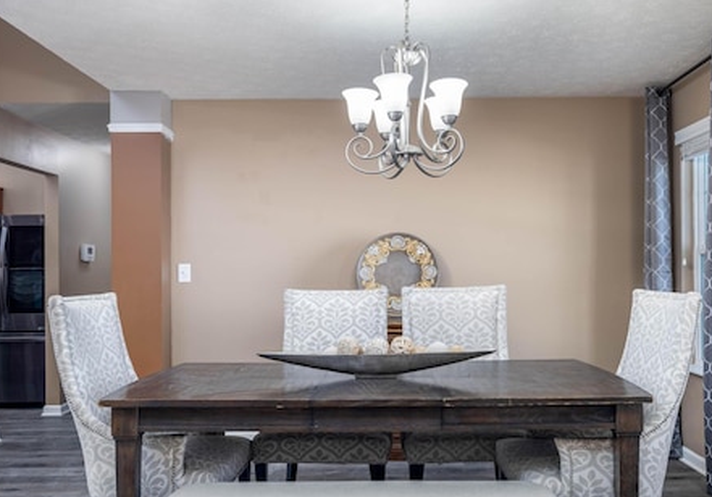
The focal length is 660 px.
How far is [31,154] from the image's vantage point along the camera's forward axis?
545cm

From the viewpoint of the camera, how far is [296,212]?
182 inches

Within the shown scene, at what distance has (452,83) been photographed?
2.52 m

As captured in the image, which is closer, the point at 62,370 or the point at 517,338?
the point at 62,370

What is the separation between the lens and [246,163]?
4665 mm

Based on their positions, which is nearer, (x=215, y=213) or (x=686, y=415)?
(x=686, y=415)

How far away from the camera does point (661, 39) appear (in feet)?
11.0

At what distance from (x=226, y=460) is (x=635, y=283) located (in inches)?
122

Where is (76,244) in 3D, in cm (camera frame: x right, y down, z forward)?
(-259, -3, 646)

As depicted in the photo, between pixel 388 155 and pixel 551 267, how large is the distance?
2.12 m

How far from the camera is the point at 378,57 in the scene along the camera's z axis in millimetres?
3719

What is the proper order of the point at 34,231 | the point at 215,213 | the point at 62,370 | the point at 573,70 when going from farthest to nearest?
the point at 34,231, the point at 215,213, the point at 573,70, the point at 62,370

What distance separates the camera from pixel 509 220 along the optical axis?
14.7ft

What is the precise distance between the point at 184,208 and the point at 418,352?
2706 millimetres

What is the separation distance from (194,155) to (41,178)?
253 centimetres

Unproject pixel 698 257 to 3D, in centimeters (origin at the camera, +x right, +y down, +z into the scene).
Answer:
(212, 5, 393)

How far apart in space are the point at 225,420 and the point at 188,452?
46 cm

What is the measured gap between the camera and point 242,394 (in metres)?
2.19

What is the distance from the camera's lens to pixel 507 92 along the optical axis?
439 cm

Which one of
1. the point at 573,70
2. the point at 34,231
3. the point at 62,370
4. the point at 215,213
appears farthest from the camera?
the point at 34,231

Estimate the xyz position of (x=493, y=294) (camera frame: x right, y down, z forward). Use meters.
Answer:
(0.71, 0.24, 3.34)

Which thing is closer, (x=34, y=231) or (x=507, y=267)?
(x=507, y=267)

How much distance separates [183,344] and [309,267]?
102cm
